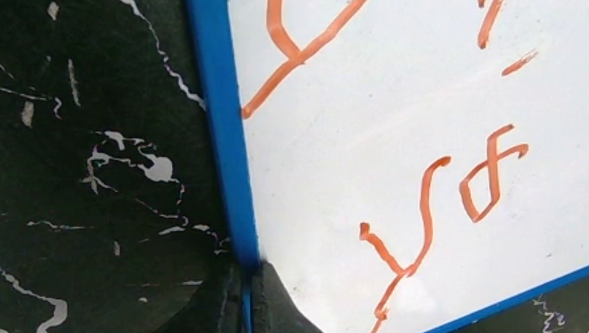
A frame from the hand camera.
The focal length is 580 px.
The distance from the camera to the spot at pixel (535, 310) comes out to 25.7 cm.
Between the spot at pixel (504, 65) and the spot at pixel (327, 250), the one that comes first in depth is the spot at pixel (504, 65).
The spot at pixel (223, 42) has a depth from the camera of 9.9 cm.
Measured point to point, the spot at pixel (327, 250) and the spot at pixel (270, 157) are 4.2 cm apart.
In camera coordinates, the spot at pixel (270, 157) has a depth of 12.3 cm.
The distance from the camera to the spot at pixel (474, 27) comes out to 12.2 cm.
